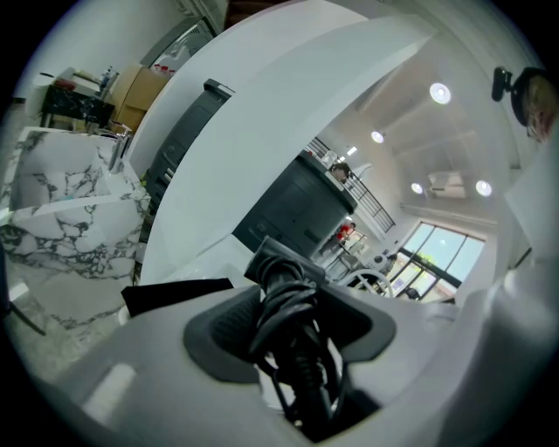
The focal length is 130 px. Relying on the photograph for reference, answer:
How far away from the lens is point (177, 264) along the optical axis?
377 mm

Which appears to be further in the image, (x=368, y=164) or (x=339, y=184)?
(x=368, y=164)

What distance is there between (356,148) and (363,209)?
111.74 inches

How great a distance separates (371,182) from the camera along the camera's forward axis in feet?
17.603

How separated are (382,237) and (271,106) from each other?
7.770 metres

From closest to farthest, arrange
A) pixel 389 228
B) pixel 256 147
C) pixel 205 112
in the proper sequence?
pixel 256 147
pixel 205 112
pixel 389 228

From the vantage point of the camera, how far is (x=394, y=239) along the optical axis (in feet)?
17.316

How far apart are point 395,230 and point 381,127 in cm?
486.9

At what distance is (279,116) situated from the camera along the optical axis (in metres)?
0.279

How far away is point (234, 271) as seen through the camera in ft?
1.490

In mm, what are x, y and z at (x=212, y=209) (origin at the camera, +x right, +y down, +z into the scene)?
(-198, -36, 334)

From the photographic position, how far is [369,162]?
200.35 inches

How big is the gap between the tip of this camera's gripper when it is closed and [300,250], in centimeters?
70.6

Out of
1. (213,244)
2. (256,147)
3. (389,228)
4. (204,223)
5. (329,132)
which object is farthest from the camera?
(389,228)

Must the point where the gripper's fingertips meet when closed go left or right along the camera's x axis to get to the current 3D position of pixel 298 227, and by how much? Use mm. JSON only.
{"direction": "right", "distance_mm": 71}

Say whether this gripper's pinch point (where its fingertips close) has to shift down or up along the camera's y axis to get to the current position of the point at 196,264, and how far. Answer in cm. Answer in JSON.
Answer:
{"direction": "down", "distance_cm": 6.6}

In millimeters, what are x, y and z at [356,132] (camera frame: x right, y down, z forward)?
(3032, -3804, 4519)

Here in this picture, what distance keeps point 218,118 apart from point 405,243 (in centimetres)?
708.9

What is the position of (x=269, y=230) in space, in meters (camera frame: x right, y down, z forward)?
(-0.089, 0.051, 0.763)

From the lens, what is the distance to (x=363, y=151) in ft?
16.015

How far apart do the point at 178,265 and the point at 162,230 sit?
13.9cm

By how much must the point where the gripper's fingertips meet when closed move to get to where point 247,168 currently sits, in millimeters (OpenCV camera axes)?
(-101, -189, 199)

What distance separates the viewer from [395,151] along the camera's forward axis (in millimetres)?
4235

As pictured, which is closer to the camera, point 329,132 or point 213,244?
point 213,244

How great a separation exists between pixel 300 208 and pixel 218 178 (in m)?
0.493

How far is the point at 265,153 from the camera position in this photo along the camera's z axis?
11.78 inches

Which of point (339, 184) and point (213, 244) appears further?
point (339, 184)
